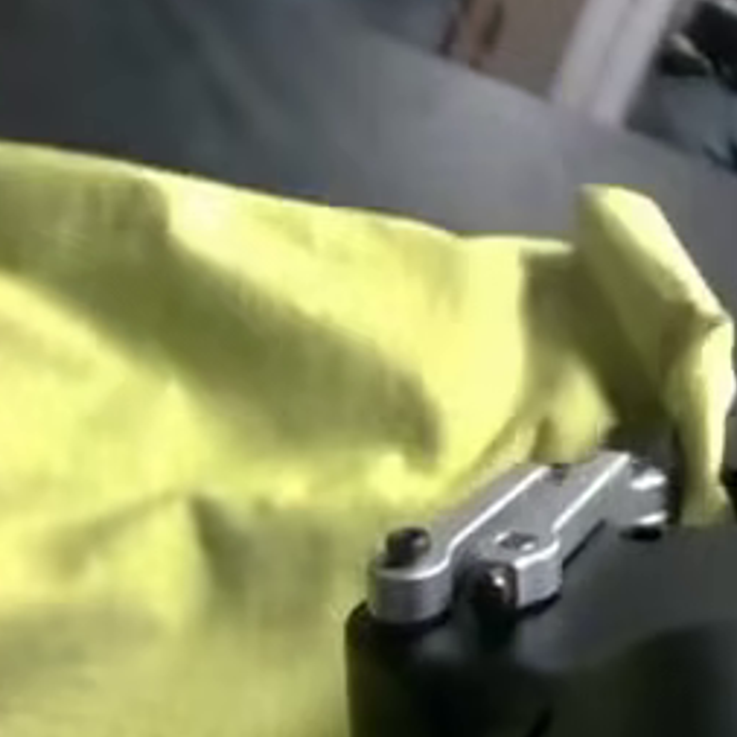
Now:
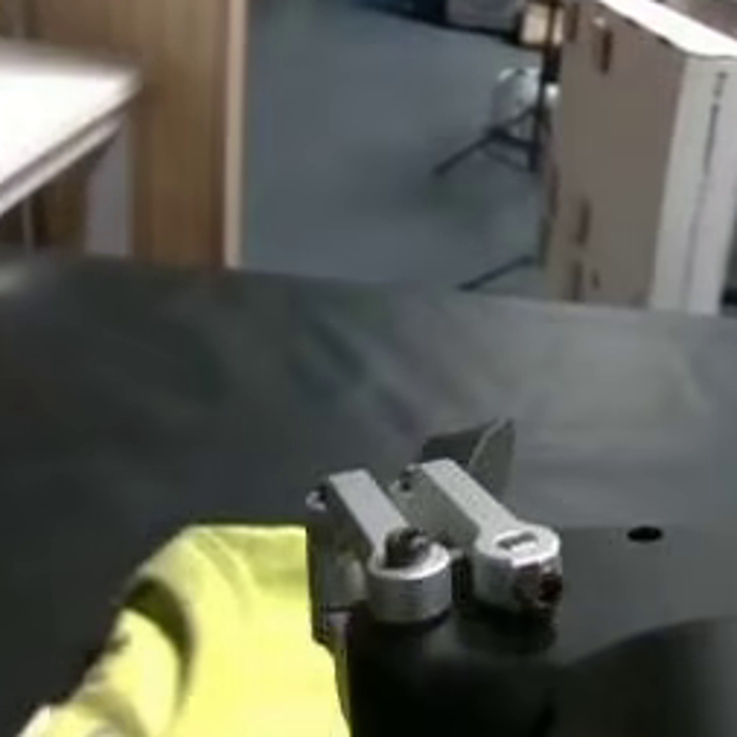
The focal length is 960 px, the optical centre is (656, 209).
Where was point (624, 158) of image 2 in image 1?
out of view
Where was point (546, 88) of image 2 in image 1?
out of view
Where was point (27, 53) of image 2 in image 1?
out of view
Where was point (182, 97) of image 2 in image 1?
out of view
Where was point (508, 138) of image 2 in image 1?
out of view
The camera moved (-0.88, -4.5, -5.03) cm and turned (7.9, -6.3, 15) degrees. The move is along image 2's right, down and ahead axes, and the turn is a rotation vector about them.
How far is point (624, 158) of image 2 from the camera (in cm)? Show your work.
Same point in image 1: out of view, so can't triangulate
Depth ≈ 147.4 cm
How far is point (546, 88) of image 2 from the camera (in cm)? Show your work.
Same point in image 1: out of view, so can't triangulate
Depth ≈ 387.0 cm
